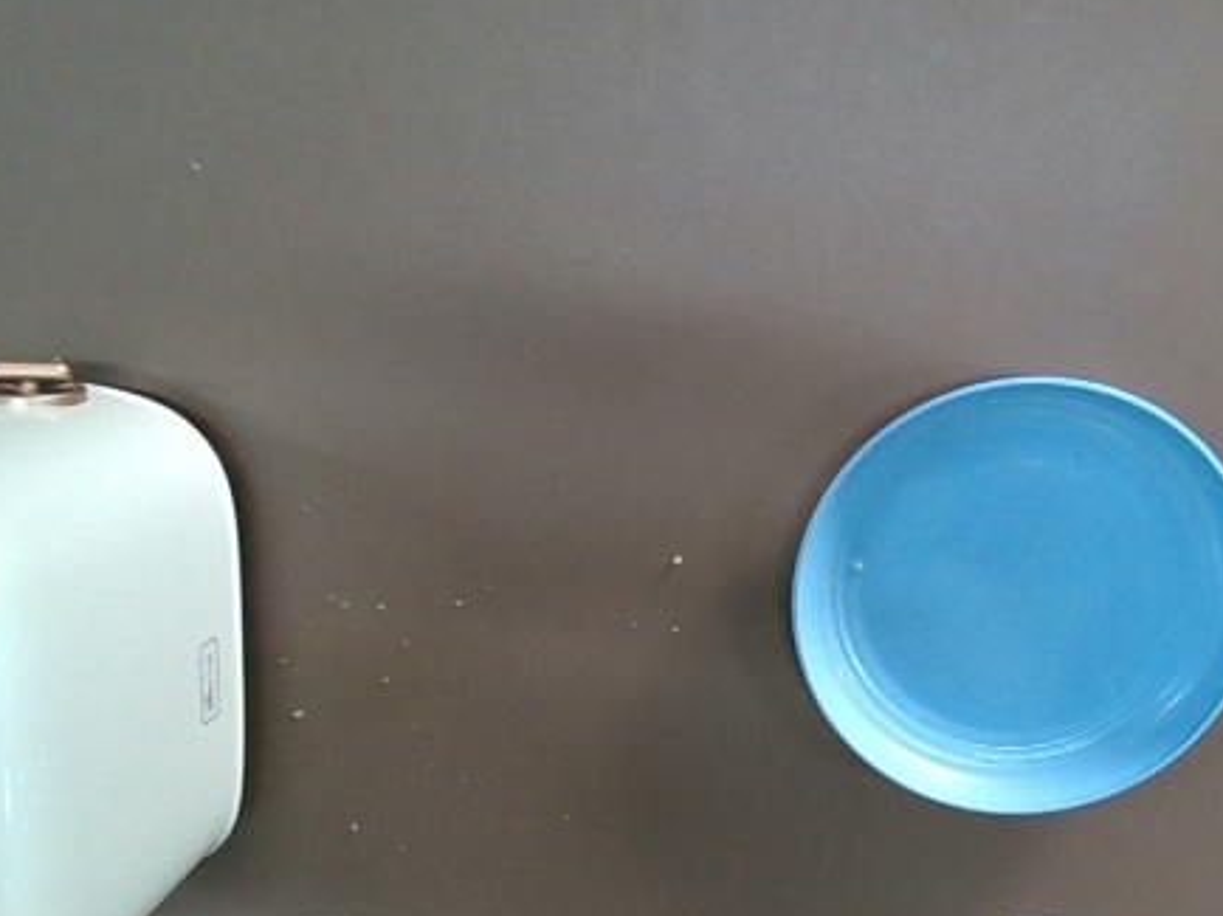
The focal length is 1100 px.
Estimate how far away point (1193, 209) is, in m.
0.440
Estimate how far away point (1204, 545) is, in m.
0.463
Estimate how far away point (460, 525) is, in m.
0.490
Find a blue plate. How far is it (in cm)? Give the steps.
Location: (1027, 582)
Edge pixels: (1028, 379), (1028, 813)
Size in pixels = 813 - 379 = 434 px
Real size ≈ 19.7 cm
Distance = focal length · real size / size in pixels = 1100 · 19.7 / 434 = 49.9 cm
